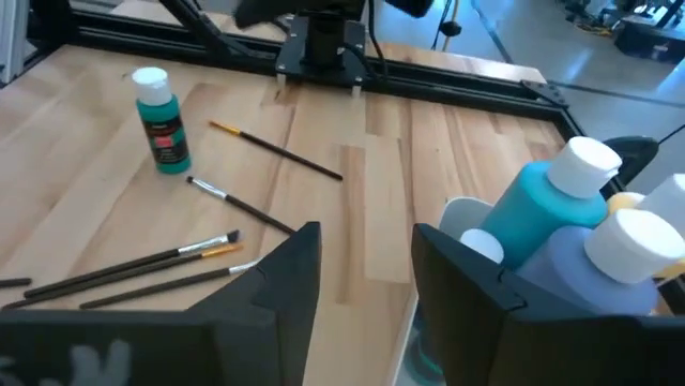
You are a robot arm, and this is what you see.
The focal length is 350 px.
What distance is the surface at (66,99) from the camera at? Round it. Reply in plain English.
Looks like 40 cm.
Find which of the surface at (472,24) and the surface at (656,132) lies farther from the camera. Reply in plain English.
I think the surface at (472,24).
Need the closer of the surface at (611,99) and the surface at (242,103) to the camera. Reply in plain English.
The nearer one is the surface at (242,103).
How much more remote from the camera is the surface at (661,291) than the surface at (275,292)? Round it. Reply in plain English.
Roughly 27 cm farther from the camera.
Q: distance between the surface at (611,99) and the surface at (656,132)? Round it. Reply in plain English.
I'd say 42 cm.
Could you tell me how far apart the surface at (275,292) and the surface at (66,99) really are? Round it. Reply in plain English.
About 48 cm apart.
